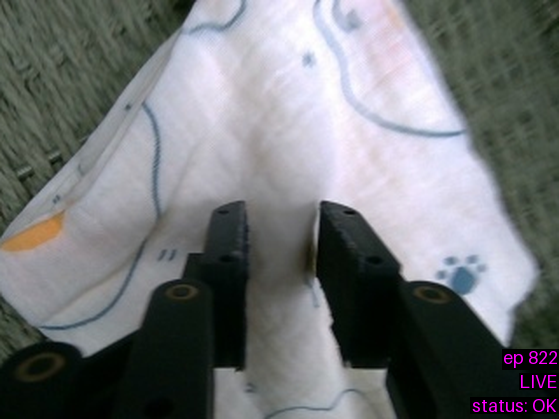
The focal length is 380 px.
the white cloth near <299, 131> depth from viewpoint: 104 millimeters
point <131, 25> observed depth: 117 millimeters
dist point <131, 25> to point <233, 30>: 39 millimeters
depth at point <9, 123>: 110 millimeters
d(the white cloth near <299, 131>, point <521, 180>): 105 millimeters
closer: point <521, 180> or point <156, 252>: Point <156, 252>
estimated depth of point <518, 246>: 157 millimeters
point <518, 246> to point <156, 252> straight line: 139 millimeters
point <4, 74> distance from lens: 109 millimeters
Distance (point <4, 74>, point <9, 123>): 15 millimeters
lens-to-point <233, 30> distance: 102 millimeters
